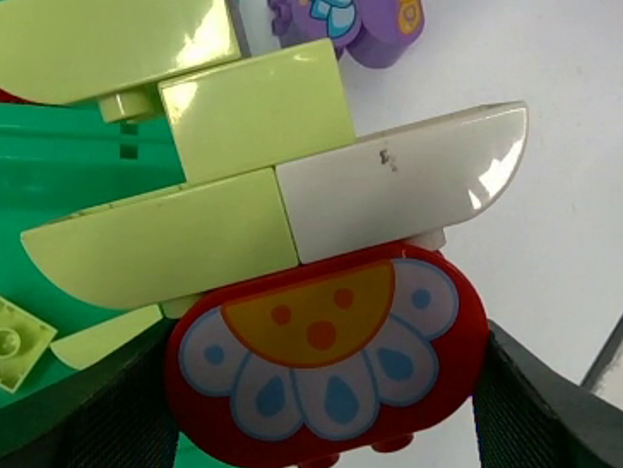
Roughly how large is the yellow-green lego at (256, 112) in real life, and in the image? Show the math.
Physical size: about 3.1 cm
Edge pixels: (173, 134), (342, 90)
Size in pixels = sqrt((342 - 173)^2 + (134 - 90)^2) = 175 px
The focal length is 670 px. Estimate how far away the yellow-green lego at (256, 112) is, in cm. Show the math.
Depth = focal length * physical size / size in pixels = 670 * 3.1 / 175 = 11.9 cm
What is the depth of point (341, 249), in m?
0.12
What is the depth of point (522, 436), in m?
0.10
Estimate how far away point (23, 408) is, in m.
0.09
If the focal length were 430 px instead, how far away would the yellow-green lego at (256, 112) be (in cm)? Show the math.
Depth = focal length * physical size / size in pixels = 430 * 3.1 / 175 = 7.6 cm
